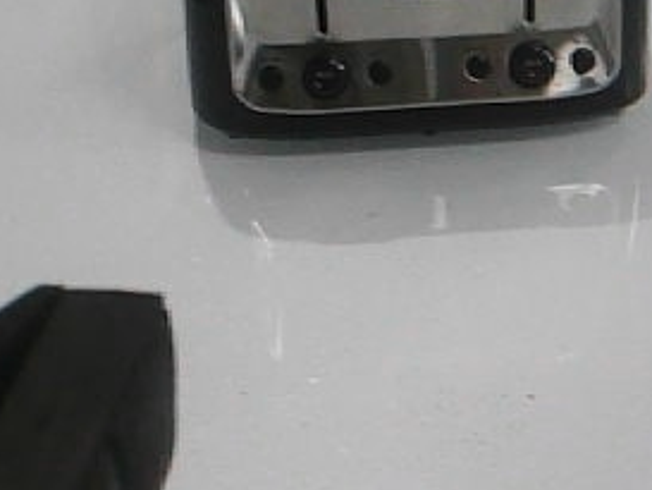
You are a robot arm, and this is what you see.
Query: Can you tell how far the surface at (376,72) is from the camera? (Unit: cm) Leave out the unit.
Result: 64.1
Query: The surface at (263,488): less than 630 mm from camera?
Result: yes
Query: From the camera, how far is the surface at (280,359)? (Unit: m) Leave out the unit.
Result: 0.520
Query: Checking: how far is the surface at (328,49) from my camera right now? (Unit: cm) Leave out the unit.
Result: 63.8
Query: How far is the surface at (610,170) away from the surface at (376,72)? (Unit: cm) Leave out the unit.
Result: 14.0
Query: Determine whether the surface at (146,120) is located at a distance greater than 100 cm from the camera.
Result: no
